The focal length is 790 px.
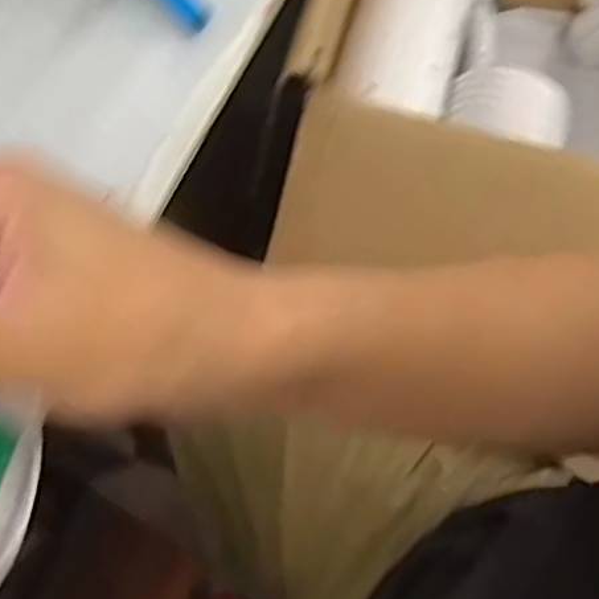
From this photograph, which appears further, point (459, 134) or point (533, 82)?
point (533, 82)

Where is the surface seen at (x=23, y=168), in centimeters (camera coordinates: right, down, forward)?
(-8.1, -3.8, 22.6)

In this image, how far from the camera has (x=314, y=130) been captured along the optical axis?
1.780 ft

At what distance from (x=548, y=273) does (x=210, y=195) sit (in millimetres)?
458

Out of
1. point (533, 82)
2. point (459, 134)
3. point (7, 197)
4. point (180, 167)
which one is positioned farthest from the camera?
point (533, 82)

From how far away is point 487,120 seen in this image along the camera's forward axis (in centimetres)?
75.4

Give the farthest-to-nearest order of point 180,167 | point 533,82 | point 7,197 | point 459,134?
point 533,82 → point 459,134 → point 180,167 → point 7,197

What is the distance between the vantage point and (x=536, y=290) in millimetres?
334

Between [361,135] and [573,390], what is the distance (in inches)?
10.59

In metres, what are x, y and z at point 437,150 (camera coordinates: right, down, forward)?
(0.091, -0.100, 0.541)

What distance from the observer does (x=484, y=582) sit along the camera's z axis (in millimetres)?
367

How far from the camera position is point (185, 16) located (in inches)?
20.37

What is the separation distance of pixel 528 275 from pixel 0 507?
0.23 metres

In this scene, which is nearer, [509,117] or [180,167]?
[180,167]

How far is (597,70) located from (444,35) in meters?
0.21

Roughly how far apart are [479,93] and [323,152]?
263mm

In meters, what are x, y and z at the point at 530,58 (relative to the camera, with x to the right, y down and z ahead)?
(0.247, -0.258, 0.881)

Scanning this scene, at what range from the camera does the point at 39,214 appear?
0.22 m

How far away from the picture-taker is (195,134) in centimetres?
47.8

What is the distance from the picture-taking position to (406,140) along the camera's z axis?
0.54 meters

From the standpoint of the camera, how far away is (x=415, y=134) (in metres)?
0.54

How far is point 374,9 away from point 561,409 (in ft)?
1.77
